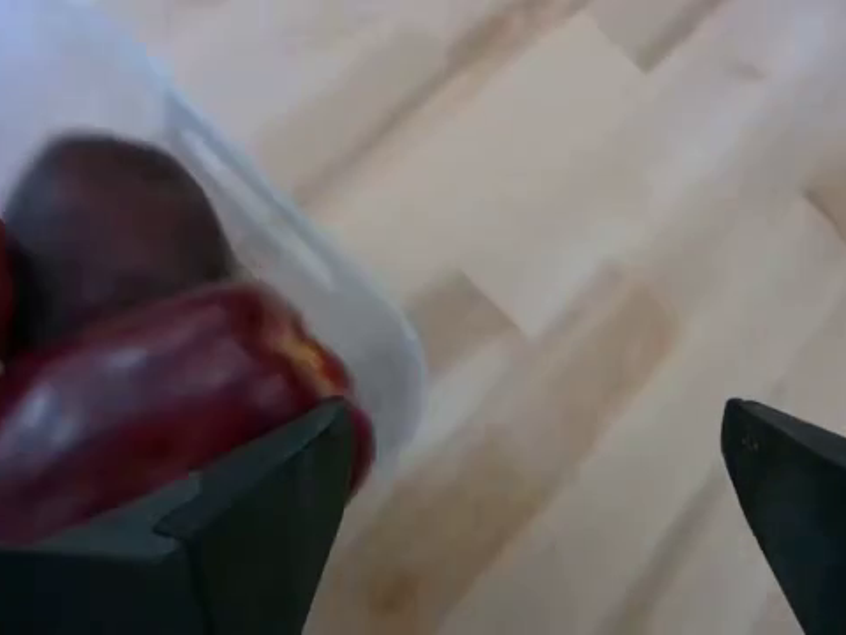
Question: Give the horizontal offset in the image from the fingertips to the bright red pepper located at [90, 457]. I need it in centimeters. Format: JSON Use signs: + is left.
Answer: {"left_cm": 7.9}

